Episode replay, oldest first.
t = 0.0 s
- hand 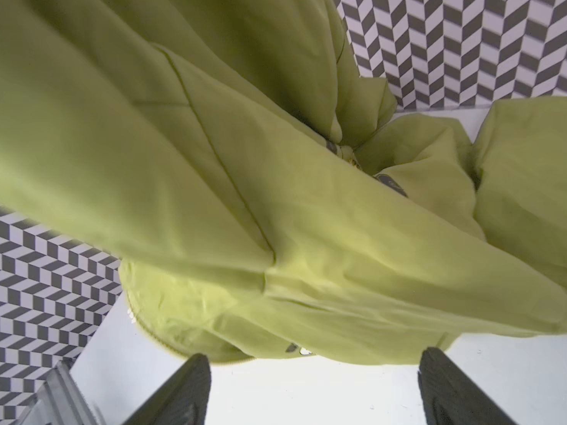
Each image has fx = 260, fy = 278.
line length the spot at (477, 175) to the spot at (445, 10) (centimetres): 22.0
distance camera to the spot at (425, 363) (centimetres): 7.5
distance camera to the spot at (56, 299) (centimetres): 59.4
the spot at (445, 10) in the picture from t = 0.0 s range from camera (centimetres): 35.2
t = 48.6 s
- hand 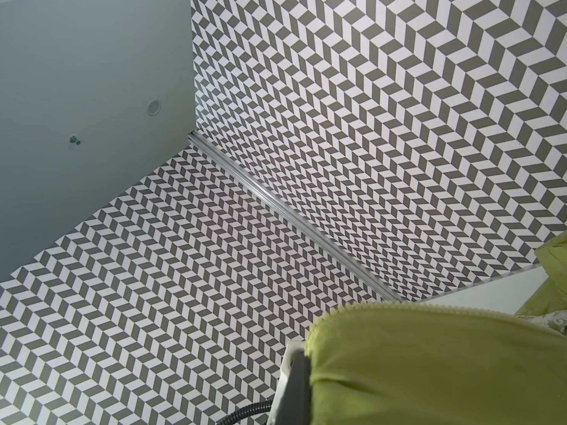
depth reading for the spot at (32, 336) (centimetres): 66.4
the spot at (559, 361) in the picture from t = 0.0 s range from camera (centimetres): 22.7
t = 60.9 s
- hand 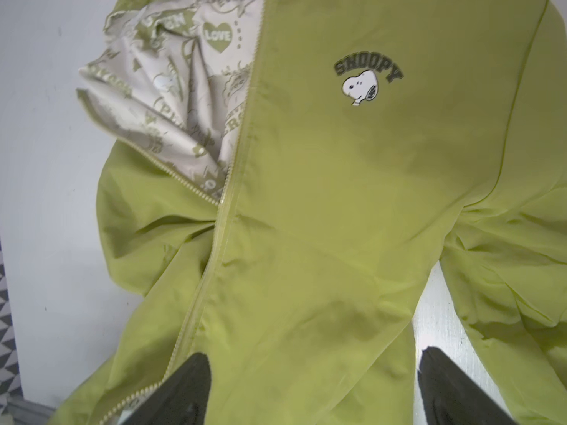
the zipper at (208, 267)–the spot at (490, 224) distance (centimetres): 24.3
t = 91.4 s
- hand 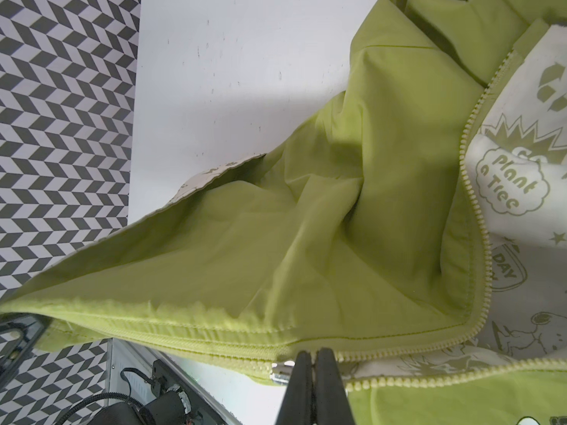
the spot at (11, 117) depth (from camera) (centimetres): 48.5
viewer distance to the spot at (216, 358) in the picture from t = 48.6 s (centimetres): 75.6
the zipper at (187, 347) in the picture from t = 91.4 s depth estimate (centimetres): 14.9
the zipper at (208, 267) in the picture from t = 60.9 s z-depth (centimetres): 23.6
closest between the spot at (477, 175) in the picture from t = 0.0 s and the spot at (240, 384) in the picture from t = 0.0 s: spot at (477, 175) in the picture from t = 0.0 s
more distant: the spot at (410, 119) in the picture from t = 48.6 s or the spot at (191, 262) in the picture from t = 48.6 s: spot at (191, 262) in the picture from t = 48.6 s
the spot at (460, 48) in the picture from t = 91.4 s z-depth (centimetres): 18.7
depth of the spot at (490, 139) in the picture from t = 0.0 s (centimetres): 35.3
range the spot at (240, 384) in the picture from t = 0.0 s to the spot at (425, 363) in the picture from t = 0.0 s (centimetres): 38.8
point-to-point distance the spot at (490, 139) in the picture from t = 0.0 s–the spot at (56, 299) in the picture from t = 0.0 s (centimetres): 87.7
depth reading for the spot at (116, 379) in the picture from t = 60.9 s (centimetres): 25.7
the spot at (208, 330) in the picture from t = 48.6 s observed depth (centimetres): 77.4
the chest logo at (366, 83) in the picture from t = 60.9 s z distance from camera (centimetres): 21.7
